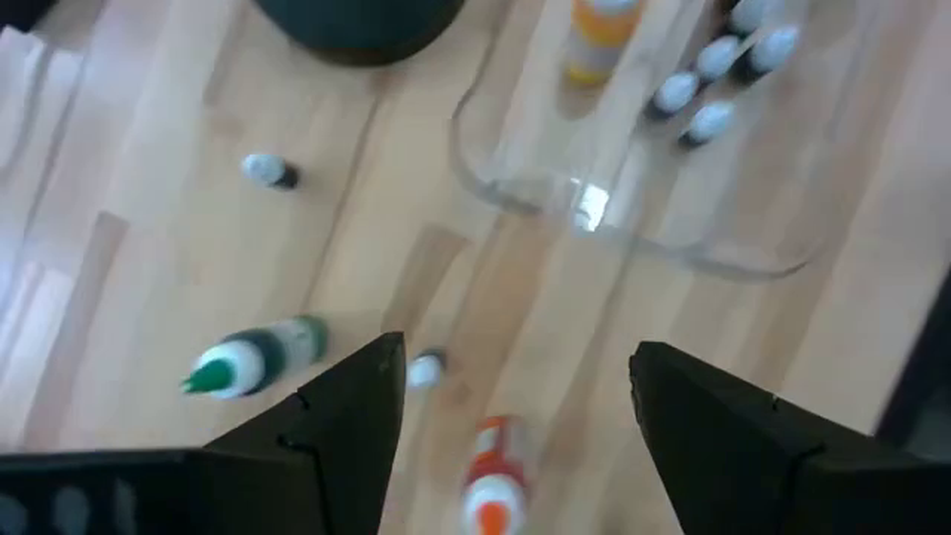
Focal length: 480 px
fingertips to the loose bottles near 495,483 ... 6.1 in
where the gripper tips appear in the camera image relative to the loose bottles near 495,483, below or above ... above
